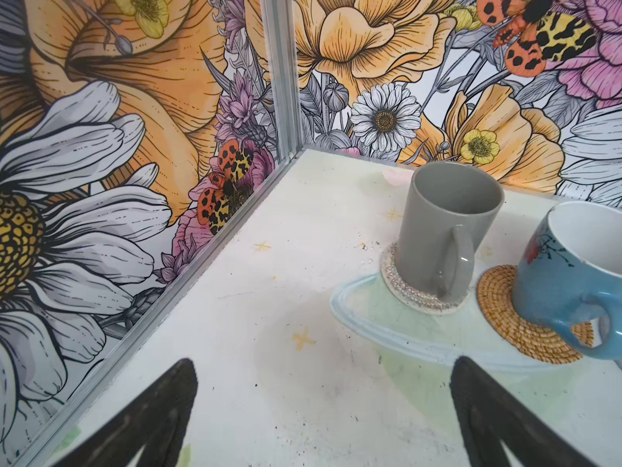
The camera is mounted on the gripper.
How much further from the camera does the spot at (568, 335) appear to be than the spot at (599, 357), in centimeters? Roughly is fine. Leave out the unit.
4
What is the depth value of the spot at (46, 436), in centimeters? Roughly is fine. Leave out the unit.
28
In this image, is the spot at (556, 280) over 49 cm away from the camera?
No
